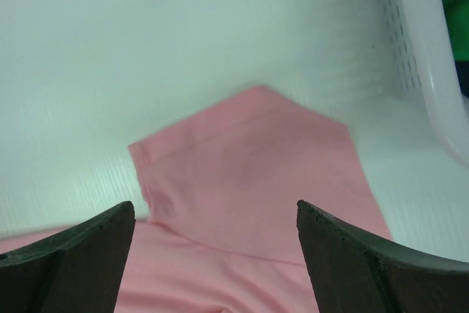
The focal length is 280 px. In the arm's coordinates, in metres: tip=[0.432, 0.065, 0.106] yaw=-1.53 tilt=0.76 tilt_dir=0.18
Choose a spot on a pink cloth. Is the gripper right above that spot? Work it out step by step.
Pink cloth: at (256, 154)
Where the gripper would land: (230, 184)
Error right in the image ≈ 0.021 m
Error up in the image ≈ 0.025 m
Image right, in the arm's axes = (cos(yaw), sin(yaw)) = (cos(-1.53), sin(-1.53)) = (0.041, -0.999)
Image up, in the arm's axes = (-sin(yaw), cos(yaw)) = (0.999, 0.041)
Move = error right * image right + error up * image up = 0.021 * (0.041, -0.999) + 0.025 * (0.999, 0.041) = (0.026, -0.020) m
Goal = tip + move = (0.432, 0.065) + (0.026, -0.020) = (0.458, 0.045) m
Length of the move = sqrt(0.026^2 + (-0.020)^2) = 0.033 m
Lined up (within 0.02 m)? 0.033 >= 0.02, so no
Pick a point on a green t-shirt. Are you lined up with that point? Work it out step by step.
Green t-shirt: at (468, 12)
Where the gripper would land: (230, 184)
Error right in the image ≈ 0.136 m
Error up in the image ≈ 0.108 m
Image right, in the arm's axes = (cos(yaw), sin(yaw)) = (cos(-1.53), sin(-1.53)) = (0.041, -0.999)
Image up, in the arm's axes = (-sin(yaw), cos(yaw)) = (0.999, 0.041)
Move = error right * image right + error up * image up = 0.136 * (0.041, -0.999) + 0.108 * (0.999, 0.041) = (0.113, -0.131) m
Goal = tip + move = (0.432, 0.065) + (0.113, -0.131) = (0.545, -0.066) m
Length of the move = sqrt(0.113^2 + (-0.131)^2) = 0.173 m
Lined up (within 0.02 m)? 0.173 >= 0.02, so no
